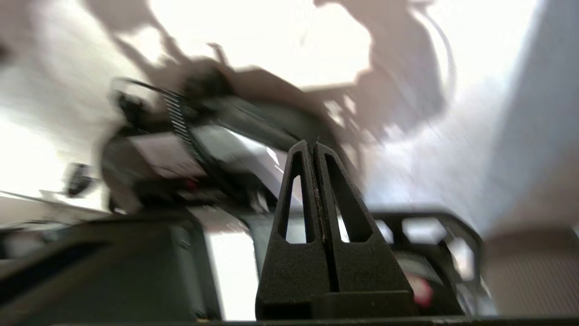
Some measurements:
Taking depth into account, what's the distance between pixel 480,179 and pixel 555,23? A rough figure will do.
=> 352 mm
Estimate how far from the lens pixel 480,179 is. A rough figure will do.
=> 697 mm
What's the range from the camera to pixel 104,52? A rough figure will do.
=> 653 mm
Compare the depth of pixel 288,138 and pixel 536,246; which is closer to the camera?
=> Pixel 288,138
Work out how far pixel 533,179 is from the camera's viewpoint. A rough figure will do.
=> 666 mm
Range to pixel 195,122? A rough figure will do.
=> 437 mm
